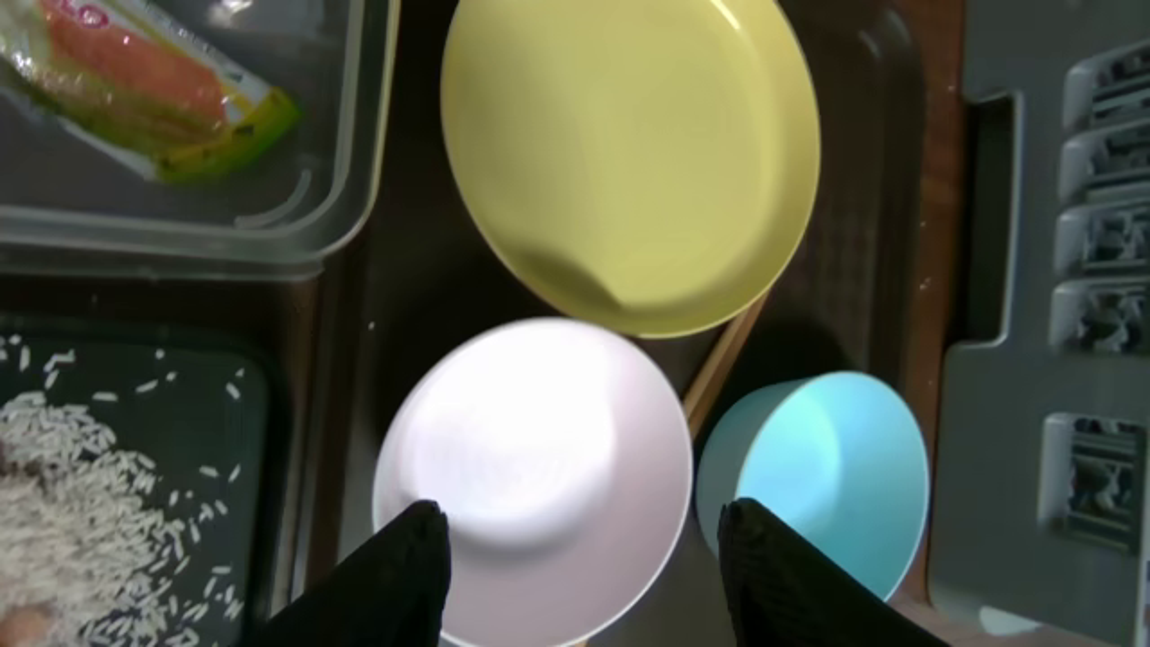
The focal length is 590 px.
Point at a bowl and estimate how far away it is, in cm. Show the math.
Pixel: (816, 450)
Opposite edges: (708, 440), (928, 501)
Size in the image = √((928 - 708)² + (501 - 440)²) = 228 px
Real size ≈ 11.4 cm
Distance = focal length × real size / size in the image = 590 × 11.4 / 228 = 29.5 cm
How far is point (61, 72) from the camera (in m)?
0.170
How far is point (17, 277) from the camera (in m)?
0.182
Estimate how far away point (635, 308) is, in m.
0.266
